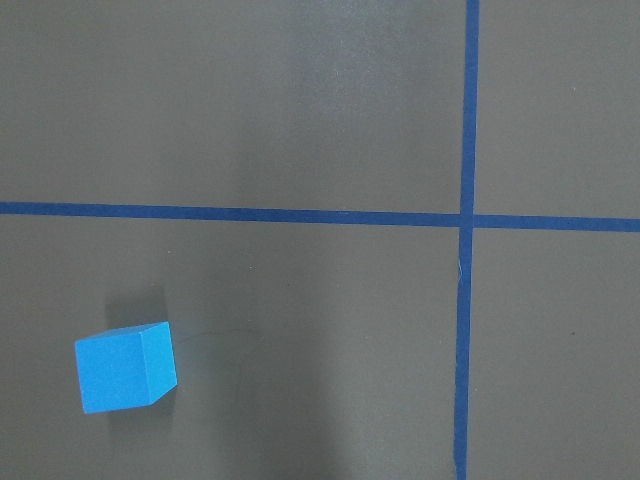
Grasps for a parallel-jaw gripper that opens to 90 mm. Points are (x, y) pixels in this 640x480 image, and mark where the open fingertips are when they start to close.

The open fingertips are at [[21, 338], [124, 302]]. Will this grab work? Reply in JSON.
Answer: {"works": false, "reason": "slips"}

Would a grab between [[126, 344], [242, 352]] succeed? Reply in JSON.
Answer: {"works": false, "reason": "finger_hits_object"}

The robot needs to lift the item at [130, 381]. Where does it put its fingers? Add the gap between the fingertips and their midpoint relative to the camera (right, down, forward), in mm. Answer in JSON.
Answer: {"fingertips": [[125, 311], [139, 412]], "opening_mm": 75, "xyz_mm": [-139, 92, 341]}

